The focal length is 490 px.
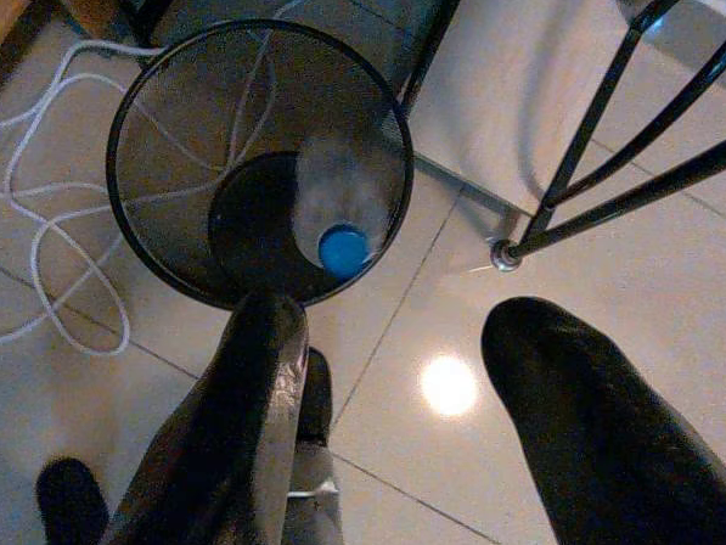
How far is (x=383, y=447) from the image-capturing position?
2.008 feet

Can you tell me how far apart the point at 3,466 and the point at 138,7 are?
593 mm

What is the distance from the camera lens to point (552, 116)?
0.60m

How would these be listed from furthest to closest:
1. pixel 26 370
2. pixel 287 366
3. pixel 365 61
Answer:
pixel 26 370 > pixel 365 61 > pixel 287 366

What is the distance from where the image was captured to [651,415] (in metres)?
0.06

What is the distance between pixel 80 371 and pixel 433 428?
0.44m

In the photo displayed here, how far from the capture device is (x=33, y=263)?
1.981ft

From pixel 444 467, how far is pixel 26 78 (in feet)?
2.40

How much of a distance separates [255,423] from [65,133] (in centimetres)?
70.2

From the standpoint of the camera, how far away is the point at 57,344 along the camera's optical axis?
600 millimetres

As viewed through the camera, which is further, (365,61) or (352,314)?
(352,314)

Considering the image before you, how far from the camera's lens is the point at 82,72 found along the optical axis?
0.64 m

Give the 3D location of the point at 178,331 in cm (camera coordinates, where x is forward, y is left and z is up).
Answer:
(61.1, 22.9, -7.3)

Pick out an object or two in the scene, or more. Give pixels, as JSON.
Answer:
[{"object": "blue cap", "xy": [343, 252]}, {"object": "black mesh waste bin", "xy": [156, 130]}]

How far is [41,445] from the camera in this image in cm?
58.2

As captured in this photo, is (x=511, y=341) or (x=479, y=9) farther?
(x=479, y=9)

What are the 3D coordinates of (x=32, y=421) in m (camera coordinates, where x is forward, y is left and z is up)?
(0.586, 0.395, -0.178)

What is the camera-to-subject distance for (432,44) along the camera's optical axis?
598mm
